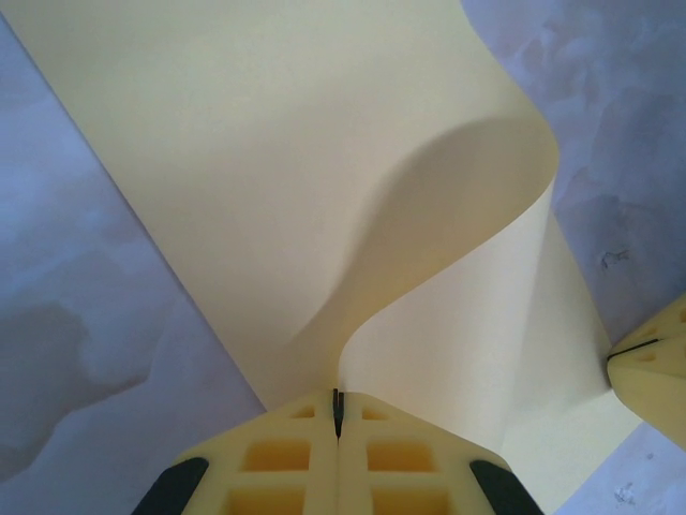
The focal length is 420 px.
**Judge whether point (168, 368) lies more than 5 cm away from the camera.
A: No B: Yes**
B

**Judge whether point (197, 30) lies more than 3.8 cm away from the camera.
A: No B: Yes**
B

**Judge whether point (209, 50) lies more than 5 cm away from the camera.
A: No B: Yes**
B

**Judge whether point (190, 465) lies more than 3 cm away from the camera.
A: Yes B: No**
A

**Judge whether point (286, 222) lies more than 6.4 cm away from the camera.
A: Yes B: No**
A

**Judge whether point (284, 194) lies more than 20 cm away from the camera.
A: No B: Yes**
A

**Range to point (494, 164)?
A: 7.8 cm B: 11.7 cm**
B

